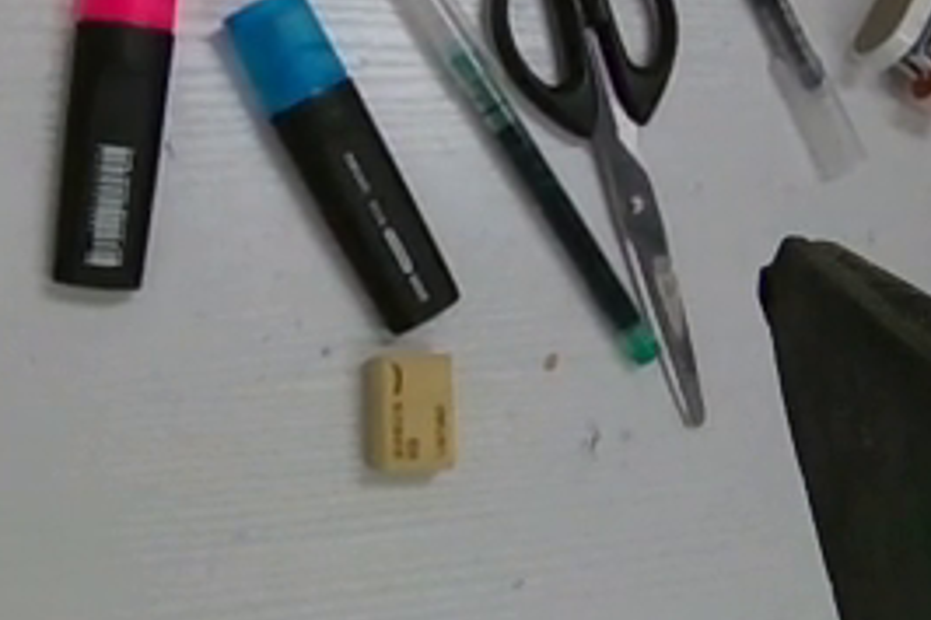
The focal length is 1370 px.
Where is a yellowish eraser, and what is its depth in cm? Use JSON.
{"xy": [407, 387], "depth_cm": 38.6}
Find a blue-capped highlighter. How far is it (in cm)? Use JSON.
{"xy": [299, 78], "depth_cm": 39.0}
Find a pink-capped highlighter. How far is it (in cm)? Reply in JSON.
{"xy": [127, 8], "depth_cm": 37.7}
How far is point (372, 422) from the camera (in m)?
0.386
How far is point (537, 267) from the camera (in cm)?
41.9
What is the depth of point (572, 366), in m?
0.416
